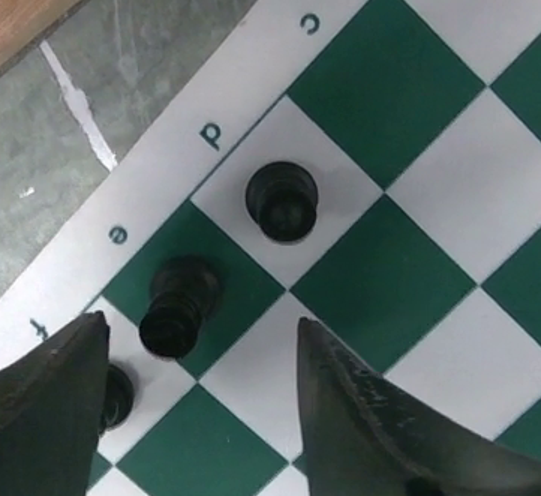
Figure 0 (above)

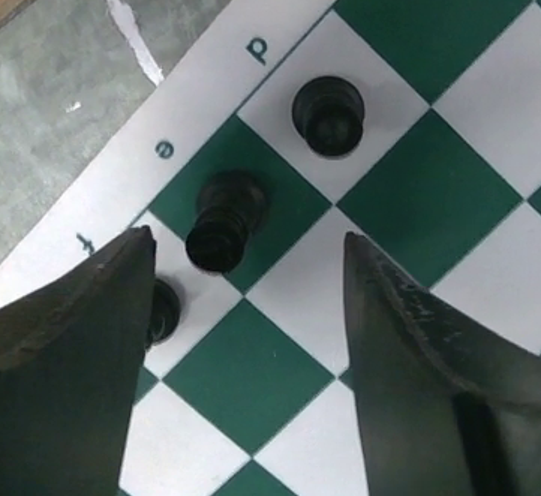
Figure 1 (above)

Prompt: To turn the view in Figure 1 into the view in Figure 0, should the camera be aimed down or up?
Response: up

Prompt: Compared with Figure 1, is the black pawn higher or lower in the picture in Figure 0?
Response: lower

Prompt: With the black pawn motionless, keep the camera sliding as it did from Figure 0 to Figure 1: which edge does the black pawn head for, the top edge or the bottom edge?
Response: the top edge

